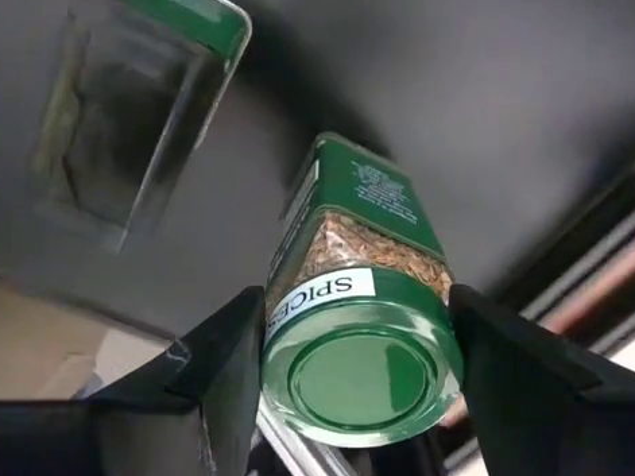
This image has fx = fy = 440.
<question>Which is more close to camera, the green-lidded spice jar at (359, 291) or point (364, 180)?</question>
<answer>green-lidded spice jar at (359, 291)</answer>
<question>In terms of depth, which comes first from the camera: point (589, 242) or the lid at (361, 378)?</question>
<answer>lid at (361, 378)</answer>
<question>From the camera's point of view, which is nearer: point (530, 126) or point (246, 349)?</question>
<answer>point (246, 349)</answer>
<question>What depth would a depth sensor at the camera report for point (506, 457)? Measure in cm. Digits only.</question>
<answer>7.7</answer>
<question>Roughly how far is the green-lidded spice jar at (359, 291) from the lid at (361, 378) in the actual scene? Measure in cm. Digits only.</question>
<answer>2.0</answer>
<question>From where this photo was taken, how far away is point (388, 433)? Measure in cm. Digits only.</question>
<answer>9.9</answer>
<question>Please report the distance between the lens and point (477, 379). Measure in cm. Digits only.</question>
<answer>8.7</answer>
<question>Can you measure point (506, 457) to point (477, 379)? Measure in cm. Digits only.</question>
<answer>1.5</answer>
